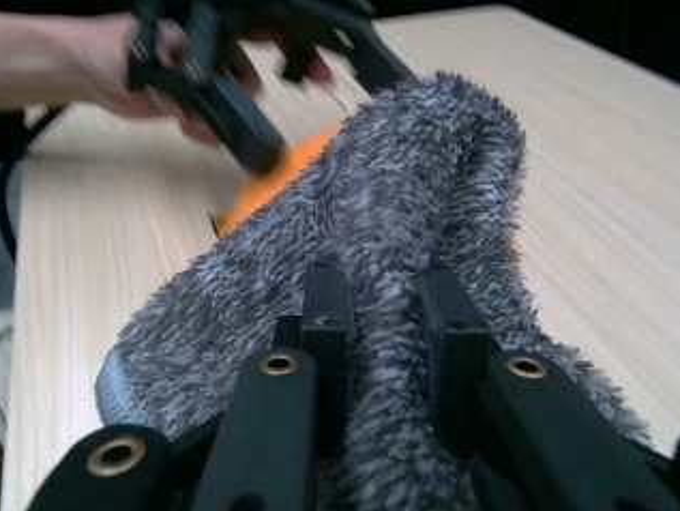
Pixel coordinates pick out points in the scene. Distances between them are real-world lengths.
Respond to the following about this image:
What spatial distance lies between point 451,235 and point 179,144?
31.2 cm

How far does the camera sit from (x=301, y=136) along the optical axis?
0.382 m

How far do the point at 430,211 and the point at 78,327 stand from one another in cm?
21.3

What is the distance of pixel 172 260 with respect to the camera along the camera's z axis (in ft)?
0.901

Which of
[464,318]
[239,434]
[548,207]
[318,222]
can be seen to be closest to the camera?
[239,434]

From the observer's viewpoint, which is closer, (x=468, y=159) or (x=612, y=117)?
(x=468, y=159)

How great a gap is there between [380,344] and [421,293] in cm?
1.2

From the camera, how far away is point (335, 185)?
10.6cm

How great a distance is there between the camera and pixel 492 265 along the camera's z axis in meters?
0.109

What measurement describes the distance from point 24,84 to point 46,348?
17.2 cm

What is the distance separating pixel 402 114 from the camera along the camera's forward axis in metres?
0.113

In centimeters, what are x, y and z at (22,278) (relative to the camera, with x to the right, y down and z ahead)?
(-18.1, 1.3, 26.0)

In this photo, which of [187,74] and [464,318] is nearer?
[464,318]

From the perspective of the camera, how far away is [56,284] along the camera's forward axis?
258 mm

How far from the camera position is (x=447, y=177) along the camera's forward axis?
10.7 cm

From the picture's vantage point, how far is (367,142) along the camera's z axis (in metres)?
0.108

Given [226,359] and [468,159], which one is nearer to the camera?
[226,359]

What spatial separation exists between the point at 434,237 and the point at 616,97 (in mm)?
457

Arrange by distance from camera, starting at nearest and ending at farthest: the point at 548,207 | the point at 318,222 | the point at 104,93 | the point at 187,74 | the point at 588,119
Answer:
the point at 318,222 → the point at 187,74 → the point at 104,93 → the point at 548,207 → the point at 588,119

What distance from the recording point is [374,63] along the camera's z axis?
0.780 feet

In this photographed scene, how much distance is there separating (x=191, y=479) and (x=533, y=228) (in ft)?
0.953

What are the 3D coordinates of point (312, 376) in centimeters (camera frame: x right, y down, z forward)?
(-0.4, 1.7, 6.4)

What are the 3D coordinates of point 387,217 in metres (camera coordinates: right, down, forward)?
(0.009, -0.007, 0.094)
